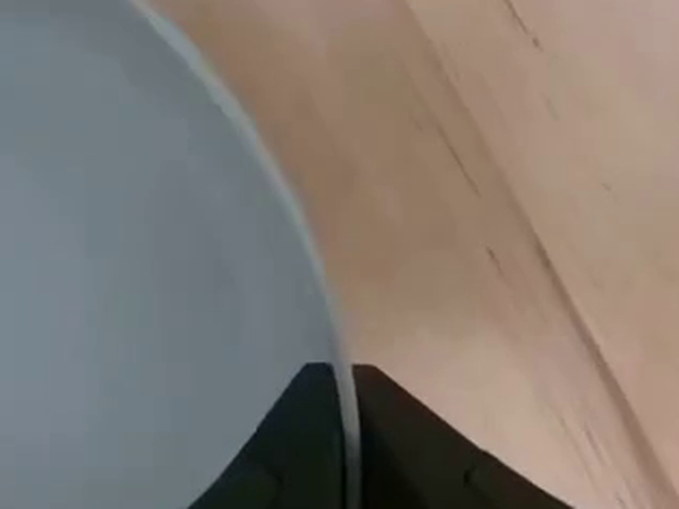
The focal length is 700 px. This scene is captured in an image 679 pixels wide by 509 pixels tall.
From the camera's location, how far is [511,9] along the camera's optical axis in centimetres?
11.8

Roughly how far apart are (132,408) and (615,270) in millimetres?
95

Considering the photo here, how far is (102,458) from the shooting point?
5.58 inches

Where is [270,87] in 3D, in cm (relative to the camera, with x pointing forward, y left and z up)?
(12.6, 1.3, 3.0)

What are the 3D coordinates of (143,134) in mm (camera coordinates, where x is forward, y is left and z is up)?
(126, 36, 22)

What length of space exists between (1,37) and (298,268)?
6.8 centimetres

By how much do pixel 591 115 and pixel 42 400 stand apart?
0.119 m

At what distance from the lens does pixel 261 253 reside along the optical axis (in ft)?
0.419

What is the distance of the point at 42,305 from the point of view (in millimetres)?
138

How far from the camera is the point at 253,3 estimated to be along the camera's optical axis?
4.85 inches

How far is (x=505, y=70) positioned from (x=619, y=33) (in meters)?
0.018

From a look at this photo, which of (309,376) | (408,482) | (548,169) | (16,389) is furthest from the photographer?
(16,389)

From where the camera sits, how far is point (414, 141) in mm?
124

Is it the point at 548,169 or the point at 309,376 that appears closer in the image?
the point at 309,376

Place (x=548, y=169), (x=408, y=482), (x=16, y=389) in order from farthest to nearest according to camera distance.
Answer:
1. (x=16, y=389)
2. (x=548, y=169)
3. (x=408, y=482)

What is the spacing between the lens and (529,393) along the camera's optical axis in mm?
130

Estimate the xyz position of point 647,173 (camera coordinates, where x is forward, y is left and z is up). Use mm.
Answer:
(120, -51, 13)

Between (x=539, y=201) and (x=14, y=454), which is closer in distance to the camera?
(x=539, y=201)

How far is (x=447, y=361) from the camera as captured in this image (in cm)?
13.1

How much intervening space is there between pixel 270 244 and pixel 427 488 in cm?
6.7

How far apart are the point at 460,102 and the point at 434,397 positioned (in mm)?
54

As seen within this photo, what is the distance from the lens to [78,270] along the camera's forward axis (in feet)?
0.444

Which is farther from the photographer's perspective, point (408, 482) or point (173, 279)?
point (173, 279)
